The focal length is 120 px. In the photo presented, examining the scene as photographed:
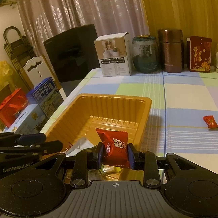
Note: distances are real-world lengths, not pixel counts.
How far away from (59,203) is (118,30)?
1566 millimetres

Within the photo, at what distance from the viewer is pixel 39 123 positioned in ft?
2.464

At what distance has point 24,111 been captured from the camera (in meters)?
0.724

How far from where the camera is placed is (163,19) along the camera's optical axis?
0.428 metres

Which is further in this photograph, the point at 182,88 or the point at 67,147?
the point at 182,88

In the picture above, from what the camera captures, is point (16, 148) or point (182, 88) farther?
point (182, 88)

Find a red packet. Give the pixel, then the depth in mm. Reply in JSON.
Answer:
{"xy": [115, 146], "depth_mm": 123}

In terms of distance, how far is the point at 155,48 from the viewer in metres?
0.463

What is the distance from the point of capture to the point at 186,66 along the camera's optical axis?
0.511 meters

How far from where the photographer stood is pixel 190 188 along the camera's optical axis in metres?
0.042

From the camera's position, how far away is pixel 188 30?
415mm

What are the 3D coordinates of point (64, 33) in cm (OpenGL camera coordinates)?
(-29.1, 49.0, -67.1)

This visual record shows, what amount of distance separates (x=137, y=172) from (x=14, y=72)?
6.687ft

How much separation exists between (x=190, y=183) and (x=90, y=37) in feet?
3.131

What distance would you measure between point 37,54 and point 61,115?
2119 millimetres

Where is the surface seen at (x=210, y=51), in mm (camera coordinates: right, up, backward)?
(429, 257, -366)

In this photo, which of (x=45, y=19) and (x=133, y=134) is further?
(x=45, y=19)

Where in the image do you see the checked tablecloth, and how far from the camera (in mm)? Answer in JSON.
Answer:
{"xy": [191, 94], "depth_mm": 354}

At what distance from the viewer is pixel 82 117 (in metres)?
0.364
